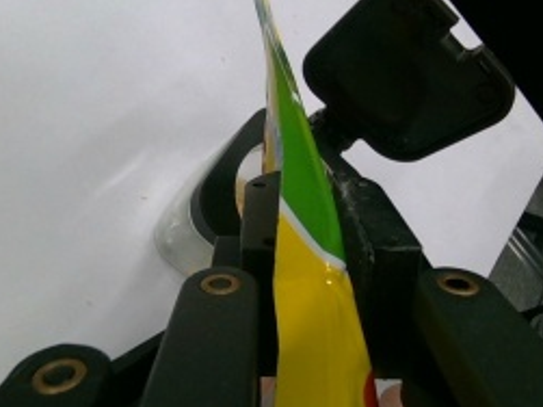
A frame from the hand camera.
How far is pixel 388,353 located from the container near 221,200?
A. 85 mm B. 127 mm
B. 127 mm
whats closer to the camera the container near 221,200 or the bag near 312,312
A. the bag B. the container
A. the bag
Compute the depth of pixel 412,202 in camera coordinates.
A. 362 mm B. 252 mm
A. 362 mm
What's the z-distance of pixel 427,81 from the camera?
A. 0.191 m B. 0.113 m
A. 0.191 m
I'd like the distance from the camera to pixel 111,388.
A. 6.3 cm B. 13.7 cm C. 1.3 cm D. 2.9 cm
A. 6.3 cm
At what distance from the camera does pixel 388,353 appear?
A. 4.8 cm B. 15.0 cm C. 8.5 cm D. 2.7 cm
C. 8.5 cm
